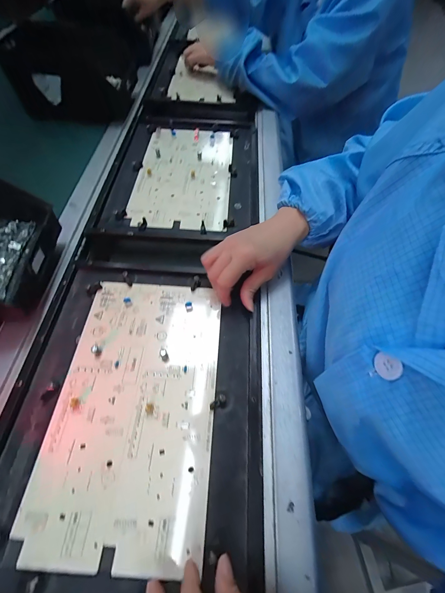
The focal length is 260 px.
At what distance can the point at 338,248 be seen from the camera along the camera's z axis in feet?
0.857

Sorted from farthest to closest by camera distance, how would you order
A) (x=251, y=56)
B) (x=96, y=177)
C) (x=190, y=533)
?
(x=251, y=56)
(x=96, y=177)
(x=190, y=533)

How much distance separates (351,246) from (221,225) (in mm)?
233

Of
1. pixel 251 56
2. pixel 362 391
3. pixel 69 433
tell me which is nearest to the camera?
pixel 362 391

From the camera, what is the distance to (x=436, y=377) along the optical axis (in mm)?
151

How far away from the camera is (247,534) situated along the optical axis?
237 mm

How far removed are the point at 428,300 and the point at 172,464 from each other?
267 millimetres

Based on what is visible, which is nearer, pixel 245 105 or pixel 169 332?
pixel 169 332

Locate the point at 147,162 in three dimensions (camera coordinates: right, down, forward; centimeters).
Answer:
(-14.3, -25.6, 50.2)

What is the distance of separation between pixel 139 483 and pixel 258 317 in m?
0.221

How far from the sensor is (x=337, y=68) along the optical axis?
50.6cm

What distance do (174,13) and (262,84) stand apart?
448 millimetres

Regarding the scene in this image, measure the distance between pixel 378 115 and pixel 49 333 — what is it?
858 mm

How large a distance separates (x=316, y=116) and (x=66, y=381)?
72.3cm

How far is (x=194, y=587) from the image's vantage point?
0.183 metres

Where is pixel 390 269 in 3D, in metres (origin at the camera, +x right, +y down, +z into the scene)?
(0.128, -0.021, 0.200)

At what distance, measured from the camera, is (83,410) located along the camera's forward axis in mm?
289

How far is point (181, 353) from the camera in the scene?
0.327 metres

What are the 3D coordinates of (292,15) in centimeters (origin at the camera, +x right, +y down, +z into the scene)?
(16.5, -66.2, 61.9)

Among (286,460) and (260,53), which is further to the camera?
(260,53)

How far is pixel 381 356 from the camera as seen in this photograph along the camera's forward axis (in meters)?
0.193

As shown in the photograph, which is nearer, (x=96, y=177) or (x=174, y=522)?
(x=174, y=522)

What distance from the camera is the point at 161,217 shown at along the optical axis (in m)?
0.438
